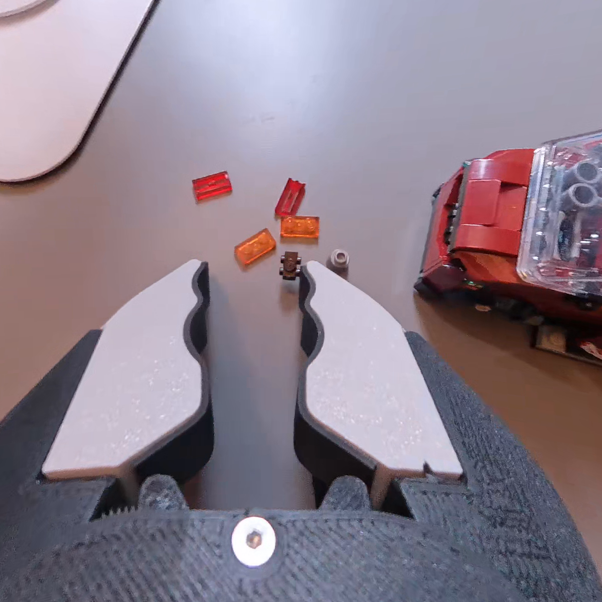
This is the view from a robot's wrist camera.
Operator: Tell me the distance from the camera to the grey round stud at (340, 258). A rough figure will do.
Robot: 6 in
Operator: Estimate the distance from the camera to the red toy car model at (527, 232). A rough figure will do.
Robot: 5 in
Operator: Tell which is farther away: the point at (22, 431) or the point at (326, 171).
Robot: the point at (326, 171)
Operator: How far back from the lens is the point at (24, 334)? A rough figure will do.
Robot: 5 in
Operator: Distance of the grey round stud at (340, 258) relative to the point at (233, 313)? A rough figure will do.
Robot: 2 in
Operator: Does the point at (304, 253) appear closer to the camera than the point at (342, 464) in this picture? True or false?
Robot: false
